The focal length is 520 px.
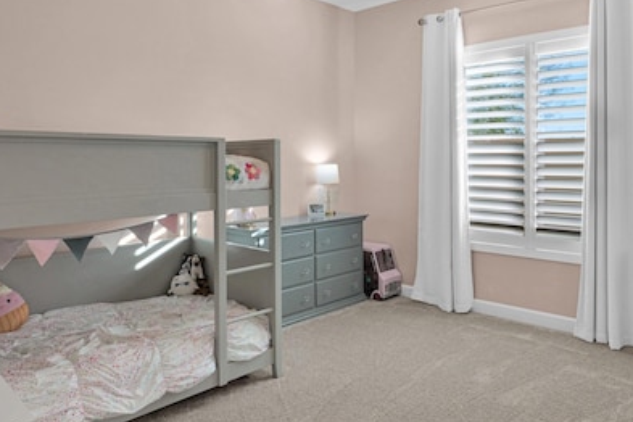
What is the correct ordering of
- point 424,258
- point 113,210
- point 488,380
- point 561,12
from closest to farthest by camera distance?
point 113,210 → point 488,380 → point 561,12 → point 424,258

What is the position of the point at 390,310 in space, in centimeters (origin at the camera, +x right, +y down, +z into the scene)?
(65, 85, 456)

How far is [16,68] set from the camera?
3192 mm

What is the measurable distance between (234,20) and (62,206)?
98.3 inches

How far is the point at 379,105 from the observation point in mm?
5085

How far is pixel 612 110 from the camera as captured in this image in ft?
11.3

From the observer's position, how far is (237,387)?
3119 millimetres

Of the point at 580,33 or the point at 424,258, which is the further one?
the point at 424,258

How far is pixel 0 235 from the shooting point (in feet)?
9.51

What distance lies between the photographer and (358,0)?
4.92 m

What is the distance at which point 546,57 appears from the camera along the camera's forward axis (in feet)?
12.6

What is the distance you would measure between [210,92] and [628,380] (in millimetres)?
3522

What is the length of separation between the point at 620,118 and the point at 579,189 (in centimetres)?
61

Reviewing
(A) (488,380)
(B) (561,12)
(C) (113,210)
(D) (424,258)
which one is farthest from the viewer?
(D) (424,258)

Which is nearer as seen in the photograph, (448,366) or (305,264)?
(448,366)

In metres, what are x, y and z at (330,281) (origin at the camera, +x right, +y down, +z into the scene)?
(0.14, 0.60, 4.58)

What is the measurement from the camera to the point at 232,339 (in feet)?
10.1

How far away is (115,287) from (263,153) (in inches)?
54.0

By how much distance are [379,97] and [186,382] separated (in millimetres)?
3309

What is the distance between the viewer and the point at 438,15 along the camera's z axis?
14.4 ft

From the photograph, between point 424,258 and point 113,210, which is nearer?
point 113,210

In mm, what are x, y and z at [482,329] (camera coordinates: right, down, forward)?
(1290, 905, 4017)

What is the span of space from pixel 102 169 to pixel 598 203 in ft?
10.4
